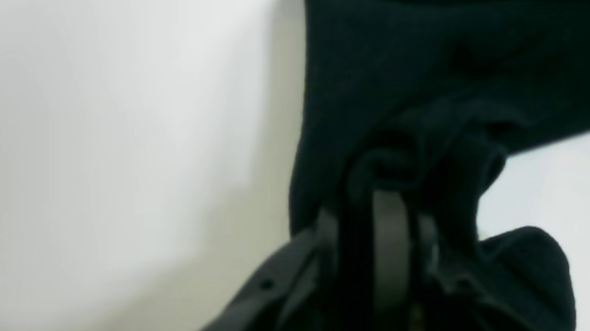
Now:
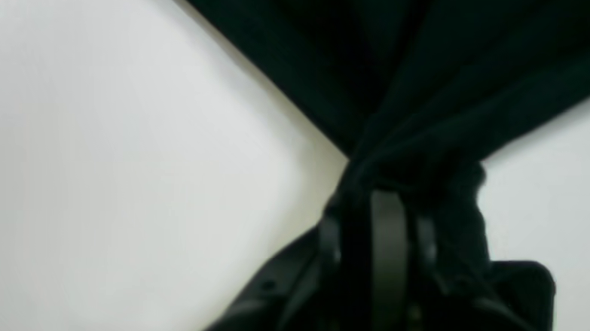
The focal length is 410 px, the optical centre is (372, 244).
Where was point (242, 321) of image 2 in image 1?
on the gripper
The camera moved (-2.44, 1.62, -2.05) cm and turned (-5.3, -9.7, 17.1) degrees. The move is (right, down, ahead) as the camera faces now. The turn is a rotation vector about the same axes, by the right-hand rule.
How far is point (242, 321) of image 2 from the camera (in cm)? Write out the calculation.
Same point in image 1: it moves with the camera, so can't triangulate
Depth ≈ 7.3 cm
